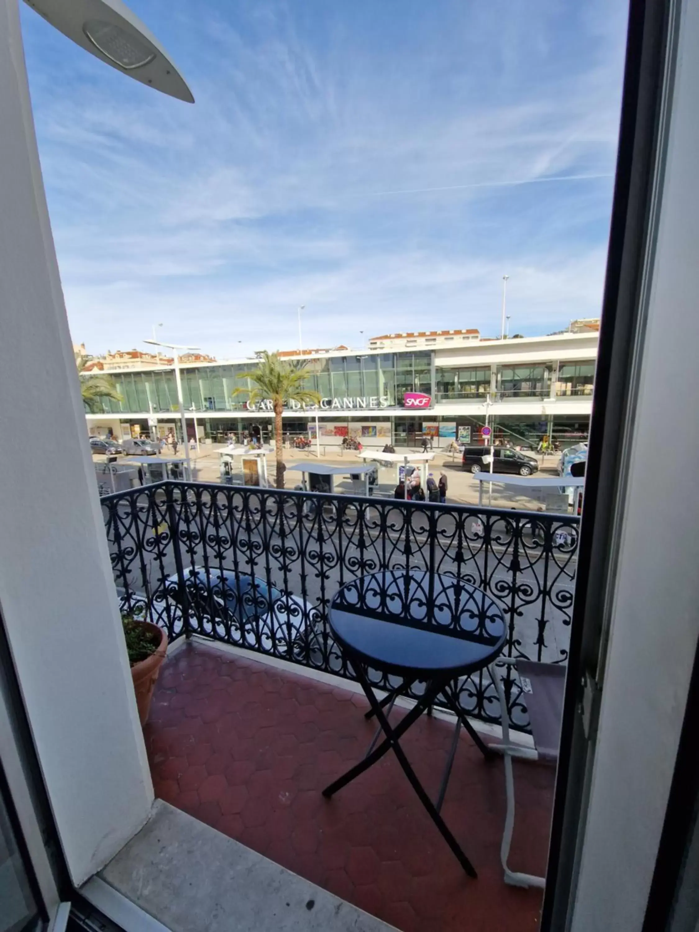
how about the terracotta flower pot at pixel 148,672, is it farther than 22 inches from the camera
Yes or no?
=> yes
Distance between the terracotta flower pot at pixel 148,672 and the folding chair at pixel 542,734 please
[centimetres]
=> 112 centimetres
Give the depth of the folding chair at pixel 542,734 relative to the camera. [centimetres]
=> 103 centimetres
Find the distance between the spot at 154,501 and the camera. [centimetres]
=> 177 centimetres
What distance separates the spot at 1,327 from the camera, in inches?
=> 34 inches
